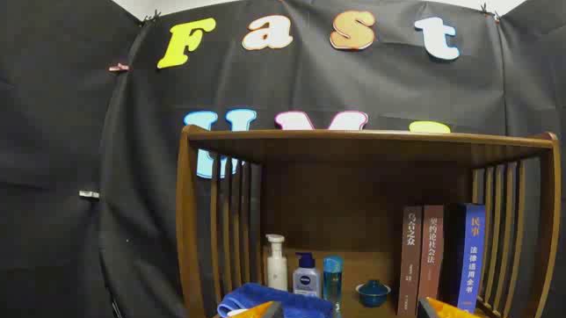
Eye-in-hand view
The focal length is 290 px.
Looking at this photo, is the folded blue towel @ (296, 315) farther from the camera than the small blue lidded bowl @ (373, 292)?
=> no
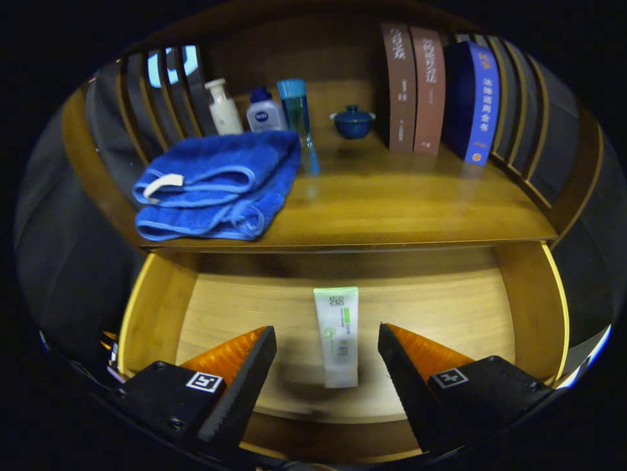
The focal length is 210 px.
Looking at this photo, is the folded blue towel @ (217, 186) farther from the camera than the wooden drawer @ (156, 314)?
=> no
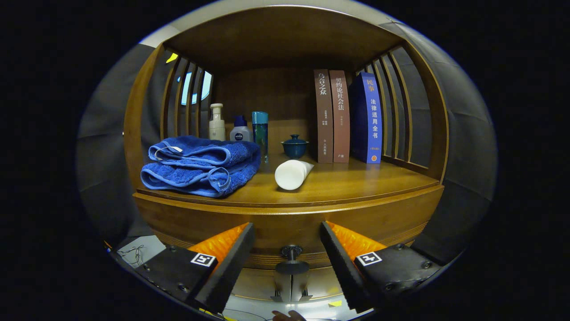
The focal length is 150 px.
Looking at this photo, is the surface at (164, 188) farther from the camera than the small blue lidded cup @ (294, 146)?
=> no
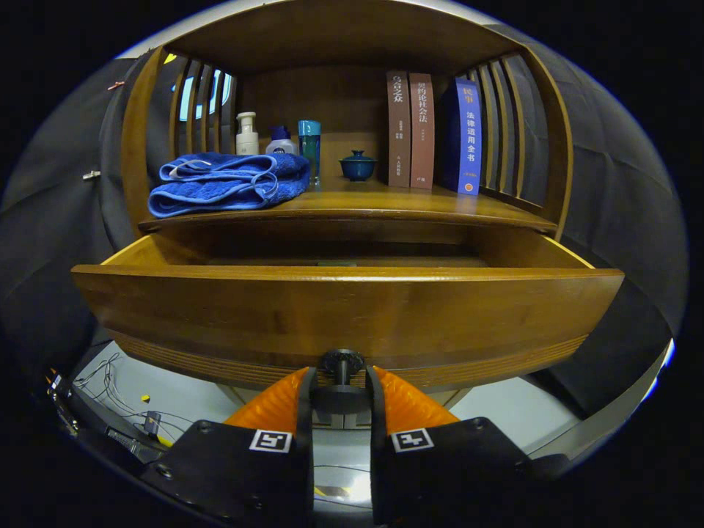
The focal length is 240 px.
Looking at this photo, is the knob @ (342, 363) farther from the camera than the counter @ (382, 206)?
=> no
